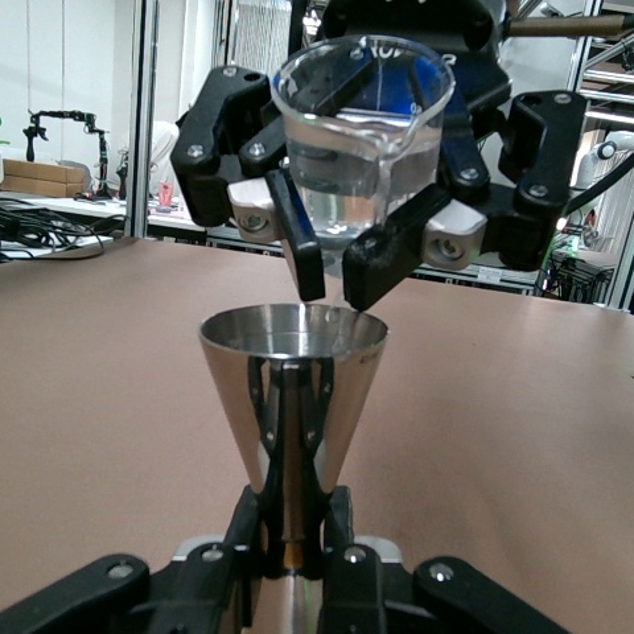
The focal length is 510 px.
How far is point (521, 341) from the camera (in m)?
0.781
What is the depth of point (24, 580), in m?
0.220
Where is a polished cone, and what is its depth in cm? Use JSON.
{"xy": [292, 366], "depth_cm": 10.8}
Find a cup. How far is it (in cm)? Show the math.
Location: (363, 99)
Endpoints: (351, 37), (392, 210)
Apparent span = sqrt((392 - 351)^2 + (210 - 37)^2) = 178 px
Real span: about 5.6 cm
Depth = focal length * real span / apparent span = 510 * 5.6 / 178 = 16.0 cm
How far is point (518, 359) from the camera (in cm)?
67.7
